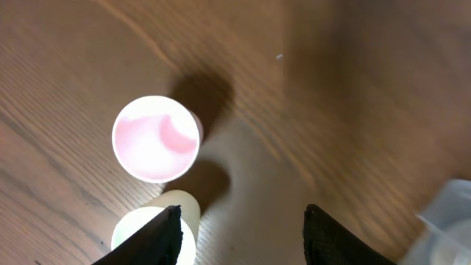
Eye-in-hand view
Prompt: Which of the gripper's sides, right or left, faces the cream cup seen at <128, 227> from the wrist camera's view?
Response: Left

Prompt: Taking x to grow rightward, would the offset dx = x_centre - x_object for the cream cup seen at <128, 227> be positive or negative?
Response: Positive

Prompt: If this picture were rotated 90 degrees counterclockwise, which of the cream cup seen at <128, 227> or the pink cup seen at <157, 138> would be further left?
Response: The pink cup

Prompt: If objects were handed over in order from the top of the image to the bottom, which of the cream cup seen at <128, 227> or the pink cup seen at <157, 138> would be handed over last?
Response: The cream cup

